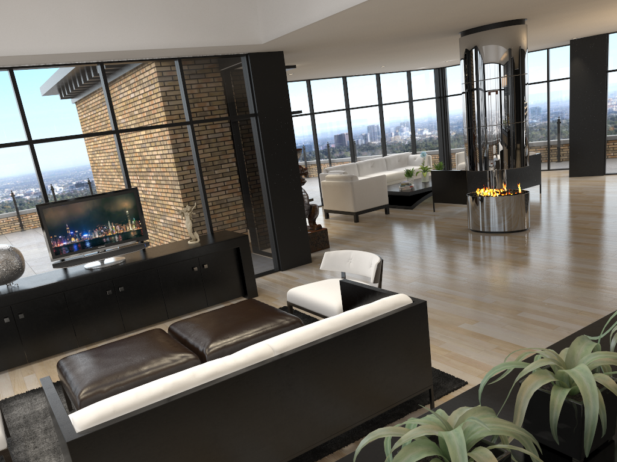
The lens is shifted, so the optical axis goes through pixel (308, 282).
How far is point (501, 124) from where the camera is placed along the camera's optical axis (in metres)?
7.05

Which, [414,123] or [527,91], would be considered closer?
[527,91]

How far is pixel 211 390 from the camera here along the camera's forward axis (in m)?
2.46

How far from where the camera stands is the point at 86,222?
17.4 feet

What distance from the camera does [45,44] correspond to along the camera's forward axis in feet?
15.5

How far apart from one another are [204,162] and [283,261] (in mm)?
1654

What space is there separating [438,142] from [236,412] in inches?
499

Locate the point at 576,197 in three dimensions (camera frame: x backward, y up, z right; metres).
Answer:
(-9.23, 1.46, 4.66)

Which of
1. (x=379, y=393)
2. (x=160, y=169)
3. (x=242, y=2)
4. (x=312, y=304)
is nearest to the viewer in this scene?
(x=379, y=393)

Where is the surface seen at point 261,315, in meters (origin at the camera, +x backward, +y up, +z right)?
(-4.10, -0.26, -0.36)

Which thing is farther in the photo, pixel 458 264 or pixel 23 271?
pixel 458 264

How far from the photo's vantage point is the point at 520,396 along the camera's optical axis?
116 centimetres

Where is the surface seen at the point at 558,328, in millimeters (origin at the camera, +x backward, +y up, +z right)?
(-4297, -374, 2018)

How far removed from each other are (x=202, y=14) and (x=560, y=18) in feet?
16.1

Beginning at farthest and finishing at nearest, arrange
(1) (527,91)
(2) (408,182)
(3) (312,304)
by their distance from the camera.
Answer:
1. (2) (408,182)
2. (1) (527,91)
3. (3) (312,304)

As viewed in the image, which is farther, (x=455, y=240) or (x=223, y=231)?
(x=455, y=240)

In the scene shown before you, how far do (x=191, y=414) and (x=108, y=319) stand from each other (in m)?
3.31

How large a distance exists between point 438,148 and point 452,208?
4701mm

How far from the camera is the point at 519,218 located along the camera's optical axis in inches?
290

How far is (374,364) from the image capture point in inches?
118

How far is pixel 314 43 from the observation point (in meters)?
6.29

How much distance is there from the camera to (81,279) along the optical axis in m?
5.09

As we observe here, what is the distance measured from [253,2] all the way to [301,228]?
9.03 ft
